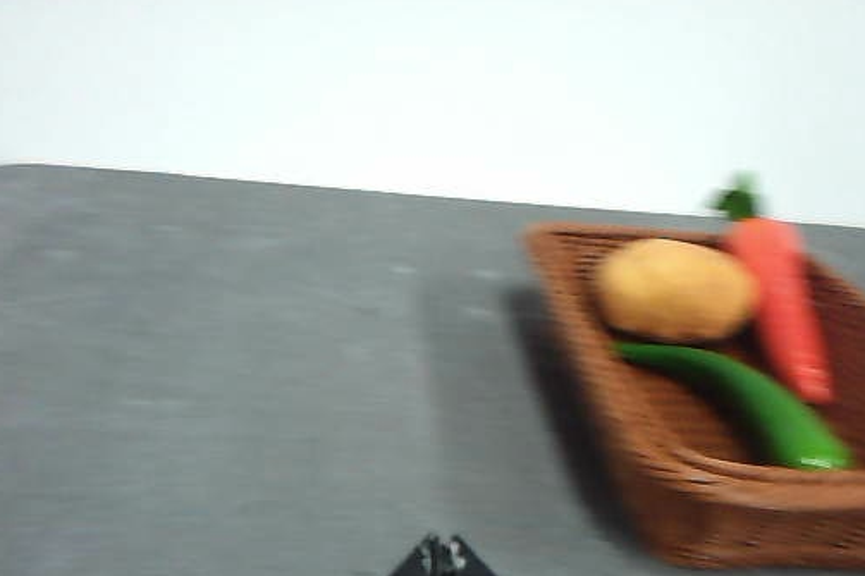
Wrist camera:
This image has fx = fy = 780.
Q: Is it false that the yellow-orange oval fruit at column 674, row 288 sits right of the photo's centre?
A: no
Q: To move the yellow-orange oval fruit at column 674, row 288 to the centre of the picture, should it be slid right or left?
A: left
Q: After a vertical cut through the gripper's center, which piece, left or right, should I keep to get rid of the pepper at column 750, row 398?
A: left
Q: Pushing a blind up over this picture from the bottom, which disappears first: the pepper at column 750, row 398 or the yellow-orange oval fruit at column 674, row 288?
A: the pepper
